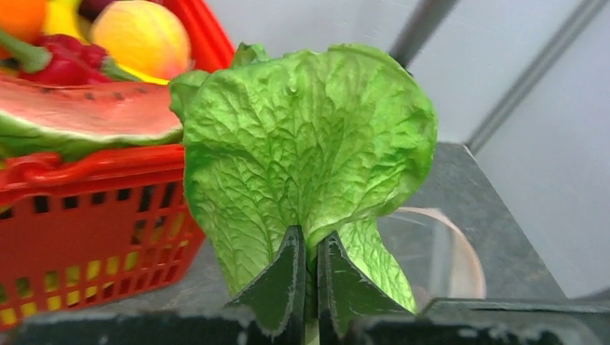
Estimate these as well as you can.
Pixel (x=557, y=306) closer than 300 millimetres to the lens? yes
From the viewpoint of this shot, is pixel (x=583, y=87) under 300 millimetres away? no
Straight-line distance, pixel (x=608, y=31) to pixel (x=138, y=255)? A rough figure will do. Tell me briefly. I'd say 781 millimetres.
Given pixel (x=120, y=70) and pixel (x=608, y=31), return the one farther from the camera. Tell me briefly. Pixel (x=608, y=31).
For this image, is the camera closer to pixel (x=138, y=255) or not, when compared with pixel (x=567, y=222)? yes
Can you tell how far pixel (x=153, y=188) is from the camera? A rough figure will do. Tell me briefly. 281 millimetres from the camera.
